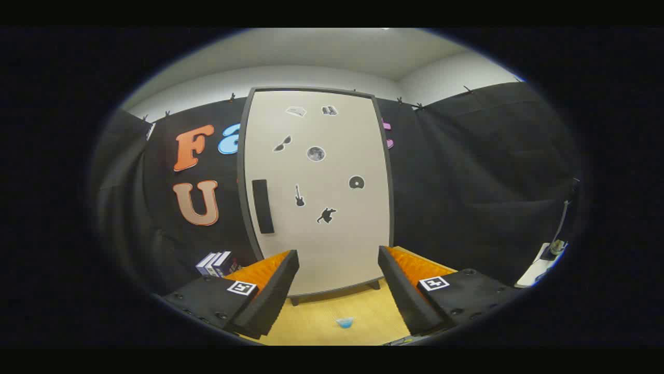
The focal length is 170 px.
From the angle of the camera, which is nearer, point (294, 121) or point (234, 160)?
point (294, 121)

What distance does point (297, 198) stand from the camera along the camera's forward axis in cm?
34.9

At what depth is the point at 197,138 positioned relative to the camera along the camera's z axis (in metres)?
0.663

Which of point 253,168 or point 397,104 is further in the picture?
point 397,104

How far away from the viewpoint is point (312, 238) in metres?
0.365

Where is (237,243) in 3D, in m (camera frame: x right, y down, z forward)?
(-0.497, 0.288, 0.717)

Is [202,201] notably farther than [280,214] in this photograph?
Yes

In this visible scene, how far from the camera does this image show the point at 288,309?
1.372 ft

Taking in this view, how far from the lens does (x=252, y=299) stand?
63mm

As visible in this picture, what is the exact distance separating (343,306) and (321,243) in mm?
312

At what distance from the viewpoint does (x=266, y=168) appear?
32.4 centimetres

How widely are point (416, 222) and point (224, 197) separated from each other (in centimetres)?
109.1

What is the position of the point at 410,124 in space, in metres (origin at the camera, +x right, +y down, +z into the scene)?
(0.507, -0.552, 1.016)

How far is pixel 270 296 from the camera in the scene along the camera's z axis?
0.072 metres

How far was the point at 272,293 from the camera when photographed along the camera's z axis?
0.250ft

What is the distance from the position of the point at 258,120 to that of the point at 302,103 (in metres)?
0.118

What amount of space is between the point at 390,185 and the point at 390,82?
2673mm
